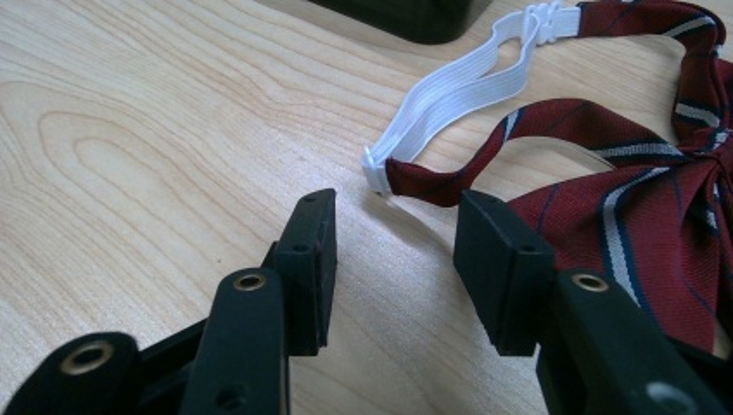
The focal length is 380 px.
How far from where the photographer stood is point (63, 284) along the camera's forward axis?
0.354ft

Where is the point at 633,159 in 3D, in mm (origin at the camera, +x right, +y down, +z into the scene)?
(85, -15, 119)

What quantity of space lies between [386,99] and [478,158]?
0.049 metres

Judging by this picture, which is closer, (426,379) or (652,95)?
(426,379)

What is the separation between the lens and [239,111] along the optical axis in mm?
141

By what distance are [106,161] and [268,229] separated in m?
0.065

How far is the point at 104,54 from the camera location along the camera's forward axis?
0.519 ft

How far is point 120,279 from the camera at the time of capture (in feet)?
0.357

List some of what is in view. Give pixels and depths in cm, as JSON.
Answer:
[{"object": "strap", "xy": [458, 83], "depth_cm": 14.1}, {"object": "red cloth", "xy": [623, 215], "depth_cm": 10.6}]

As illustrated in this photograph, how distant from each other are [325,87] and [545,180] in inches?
3.45

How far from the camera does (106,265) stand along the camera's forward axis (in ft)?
0.364

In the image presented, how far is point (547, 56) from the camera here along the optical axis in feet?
0.513

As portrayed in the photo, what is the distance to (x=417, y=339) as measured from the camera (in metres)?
0.101

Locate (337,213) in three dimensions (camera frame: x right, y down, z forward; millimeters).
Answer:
(-9, 2, 120)

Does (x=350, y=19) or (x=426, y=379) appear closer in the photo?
(x=426, y=379)

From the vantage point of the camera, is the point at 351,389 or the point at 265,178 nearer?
the point at 351,389

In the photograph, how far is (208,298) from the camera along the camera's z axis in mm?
106

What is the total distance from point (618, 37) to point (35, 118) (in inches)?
9.39
